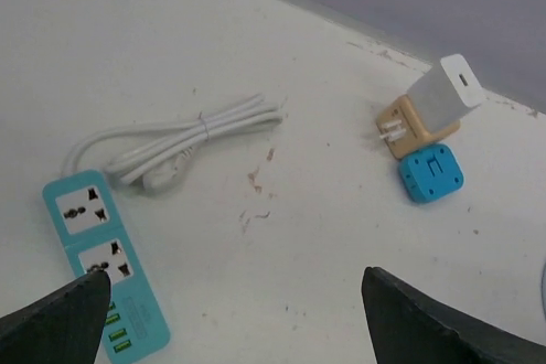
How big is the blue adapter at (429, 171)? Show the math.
Actual span ≈ 5.5 cm
Edge pixels: (419, 150), (441, 196)
Span in the image = √((441 - 419)² + (196 - 150)²) = 51 px
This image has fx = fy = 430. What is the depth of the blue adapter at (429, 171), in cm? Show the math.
Depth = focal length · actual span / span in the image = 430 · 5.5 / 51 = 46.4 cm
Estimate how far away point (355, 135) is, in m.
0.483
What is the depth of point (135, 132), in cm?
40.7
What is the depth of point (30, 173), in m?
0.372
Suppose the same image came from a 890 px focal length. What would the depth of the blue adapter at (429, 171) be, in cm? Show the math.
Depth = focal length · actual span / span in the image = 890 · 5.5 / 51 = 96.0 cm
